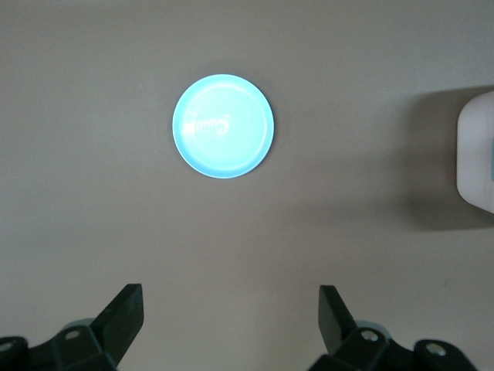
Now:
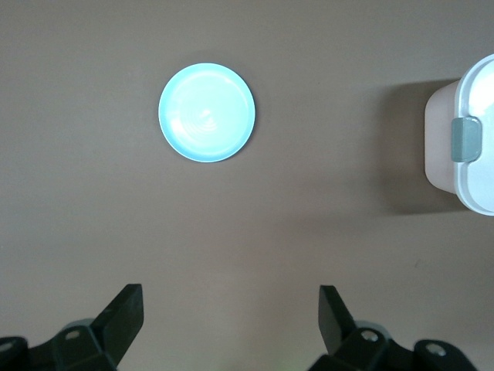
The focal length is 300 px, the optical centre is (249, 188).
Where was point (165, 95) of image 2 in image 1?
[179, 108]
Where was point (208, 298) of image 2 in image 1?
[225, 316]
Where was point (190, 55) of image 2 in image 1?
[204, 65]
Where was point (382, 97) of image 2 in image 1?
[410, 106]
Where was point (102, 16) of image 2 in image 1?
[113, 27]
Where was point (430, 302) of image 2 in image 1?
[460, 323]
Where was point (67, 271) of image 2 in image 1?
[83, 287]
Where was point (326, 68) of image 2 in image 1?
[350, 76]
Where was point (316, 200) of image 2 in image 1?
[339, 216]
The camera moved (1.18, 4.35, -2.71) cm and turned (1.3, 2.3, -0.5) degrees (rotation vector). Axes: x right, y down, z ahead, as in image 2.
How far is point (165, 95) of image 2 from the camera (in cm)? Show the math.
In image 1: (179, 108)
Lens distortion: small
Corrected for the turn = (179, 108) rotated by (-1.3, -2.3, 0.5) degrees = (167, 114)
Disparity in y = 114 - 95 = 19 px
Pixels from centre = 114 - 188 = -74 px
Depth = (focal length * move down - pixels from centre * move ahead) / disparity = (300 * 4.35 - (-74) * (-2.71)) / 19 = (1305 - 200.54) / 19 = 1104.46 / 19 = 58.1 cm
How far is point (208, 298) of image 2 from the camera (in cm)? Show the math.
In image 1: (225, 316)
Lens distortion: small
Corrected for the turn = (225, 316) rotated by (-1.3, -2.3, 0.5) degrees = (211, 324)
Disparity in y = 324 - 298 = 26 px
Pixels from centre = 324 - 188 = 136 px
Depth = (focal length * move down - pixels from centre * move ahead) / disparity = (300 * 4.35 - 136 * (-2.71)) / 26 = (1305 - (-368.56)) / 26 = 1673.56 / 26 = 64.4 cm
